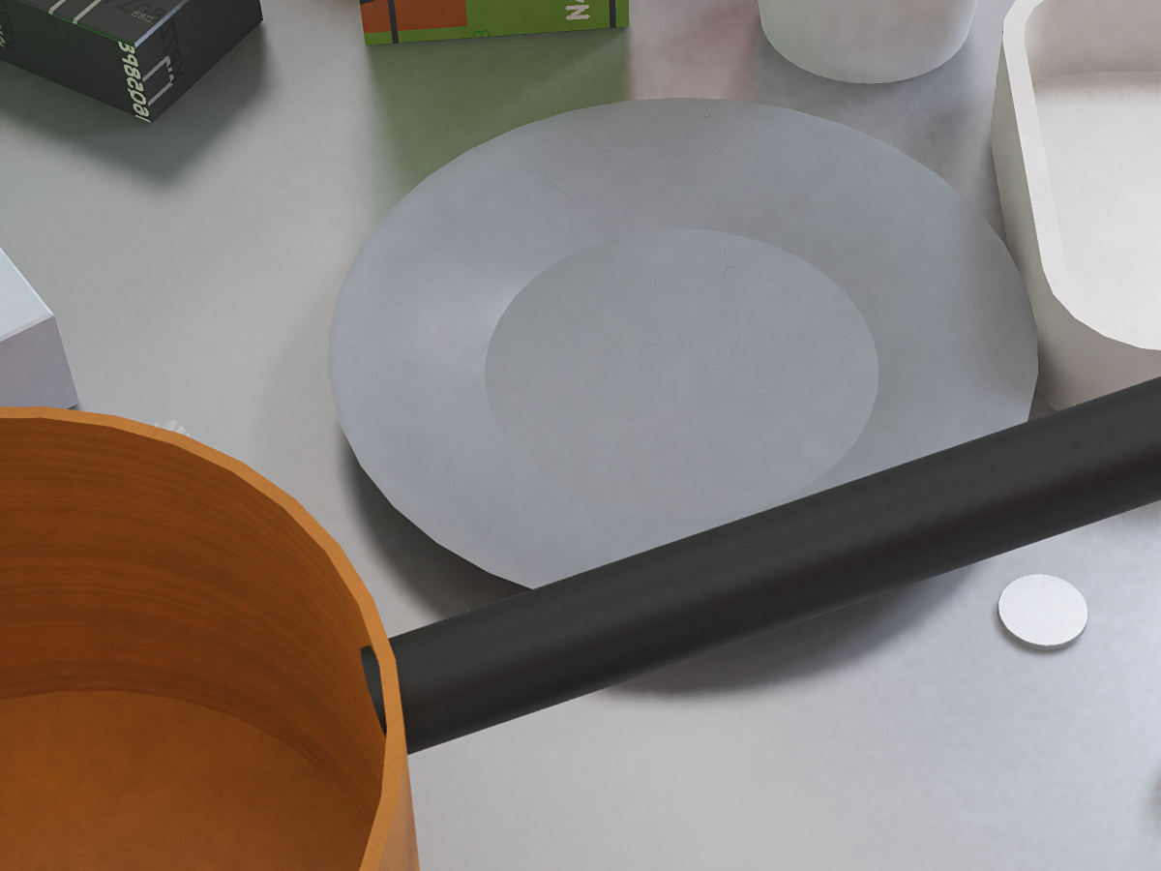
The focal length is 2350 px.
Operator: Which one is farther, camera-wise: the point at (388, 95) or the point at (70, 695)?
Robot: The point at (388, 95)
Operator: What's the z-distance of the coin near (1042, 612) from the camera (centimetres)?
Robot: 54.5 cm
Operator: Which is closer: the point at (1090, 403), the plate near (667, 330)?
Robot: The point at (1090, 403)
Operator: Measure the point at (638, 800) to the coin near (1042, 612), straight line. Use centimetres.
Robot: 10.6 cm
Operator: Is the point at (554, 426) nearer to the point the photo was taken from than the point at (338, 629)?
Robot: No
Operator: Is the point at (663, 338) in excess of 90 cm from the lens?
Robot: No
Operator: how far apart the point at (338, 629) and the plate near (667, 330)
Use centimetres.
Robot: 17.3 cm
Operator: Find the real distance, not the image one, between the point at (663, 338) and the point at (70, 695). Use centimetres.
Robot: 17.5 cm
